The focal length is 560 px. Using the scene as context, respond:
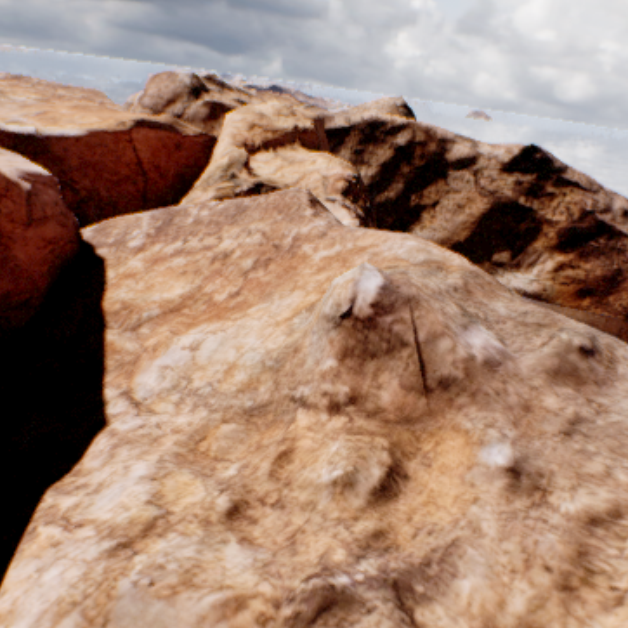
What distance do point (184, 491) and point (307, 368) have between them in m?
4.08

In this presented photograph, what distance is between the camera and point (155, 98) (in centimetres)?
5214

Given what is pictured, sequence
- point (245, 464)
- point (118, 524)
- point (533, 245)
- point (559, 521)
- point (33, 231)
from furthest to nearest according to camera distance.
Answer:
point (533, 245) → point (33, 231) → point (245, 464) → point (118, 524) → point (559, 521)

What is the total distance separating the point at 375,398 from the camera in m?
12.4

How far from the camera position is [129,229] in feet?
75.6

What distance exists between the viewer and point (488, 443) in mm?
11071

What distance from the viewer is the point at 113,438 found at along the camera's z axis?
44.8ft

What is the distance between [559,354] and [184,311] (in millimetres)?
11301

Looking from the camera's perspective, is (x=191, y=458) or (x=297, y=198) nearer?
(x=191, y=458)

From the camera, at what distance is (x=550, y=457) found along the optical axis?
35.7 feet

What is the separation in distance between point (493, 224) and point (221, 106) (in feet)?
79.0

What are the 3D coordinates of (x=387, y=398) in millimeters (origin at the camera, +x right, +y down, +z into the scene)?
(1681, 1936, 12350)

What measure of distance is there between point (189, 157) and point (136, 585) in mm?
30366

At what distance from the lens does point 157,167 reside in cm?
3404

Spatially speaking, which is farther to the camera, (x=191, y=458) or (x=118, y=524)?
(x=191, y=458)

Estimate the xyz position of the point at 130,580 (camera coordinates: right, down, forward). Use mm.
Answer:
(-3101, 4515, 9014)

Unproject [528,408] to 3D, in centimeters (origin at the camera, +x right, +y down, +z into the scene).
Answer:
(473, 209, 1176)

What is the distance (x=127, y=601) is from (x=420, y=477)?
19.1 feet

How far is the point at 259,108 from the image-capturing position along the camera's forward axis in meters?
40.1

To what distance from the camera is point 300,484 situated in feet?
36.1

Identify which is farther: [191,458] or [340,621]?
[191,458]

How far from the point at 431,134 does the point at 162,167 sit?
21.2 metres

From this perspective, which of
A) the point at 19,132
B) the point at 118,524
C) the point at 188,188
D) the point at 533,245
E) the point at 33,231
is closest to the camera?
the point at 118,524
